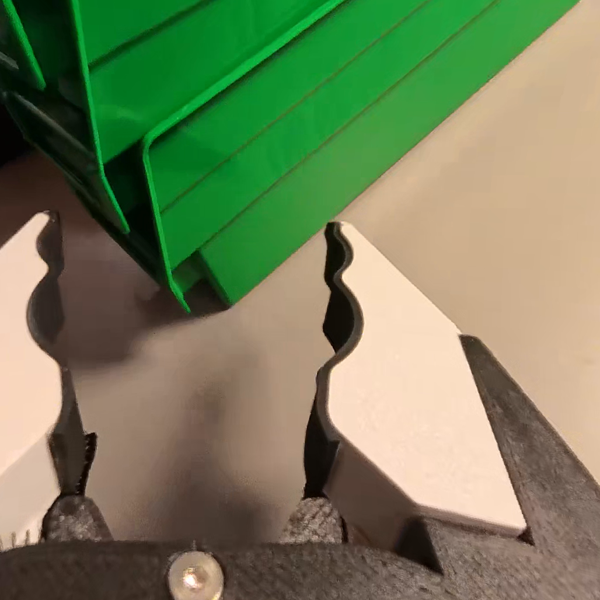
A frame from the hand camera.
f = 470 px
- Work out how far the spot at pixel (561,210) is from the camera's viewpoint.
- 211 millimeters, roughly.
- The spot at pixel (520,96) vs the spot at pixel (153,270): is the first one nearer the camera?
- No
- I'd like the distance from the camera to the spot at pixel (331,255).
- It's about 130 millimeters away.
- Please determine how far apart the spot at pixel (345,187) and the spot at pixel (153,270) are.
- Around 95 millimeters, point to point.
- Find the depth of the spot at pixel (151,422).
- 185 millimeters from the camera.
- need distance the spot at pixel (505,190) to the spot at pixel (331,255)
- Just about 125 millimeters.
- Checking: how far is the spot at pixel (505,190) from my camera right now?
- Its depth is about 222 millimeters.
